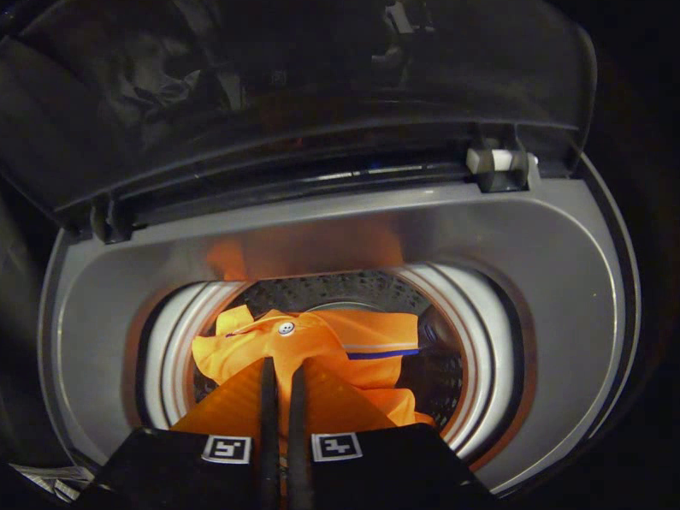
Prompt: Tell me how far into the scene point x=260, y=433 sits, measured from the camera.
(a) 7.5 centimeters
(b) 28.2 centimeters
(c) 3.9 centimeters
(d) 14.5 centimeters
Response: a

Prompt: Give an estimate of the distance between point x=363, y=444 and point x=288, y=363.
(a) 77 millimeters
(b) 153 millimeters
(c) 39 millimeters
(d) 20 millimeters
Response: a

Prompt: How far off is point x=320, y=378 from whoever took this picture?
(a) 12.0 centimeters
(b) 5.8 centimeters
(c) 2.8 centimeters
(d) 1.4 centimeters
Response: a

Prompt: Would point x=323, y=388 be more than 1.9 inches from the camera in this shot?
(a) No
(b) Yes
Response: b

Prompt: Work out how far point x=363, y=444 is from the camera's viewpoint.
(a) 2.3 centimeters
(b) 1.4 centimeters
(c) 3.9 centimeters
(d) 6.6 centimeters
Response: d

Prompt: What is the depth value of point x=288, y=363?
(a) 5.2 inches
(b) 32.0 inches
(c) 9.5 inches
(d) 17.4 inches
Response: a

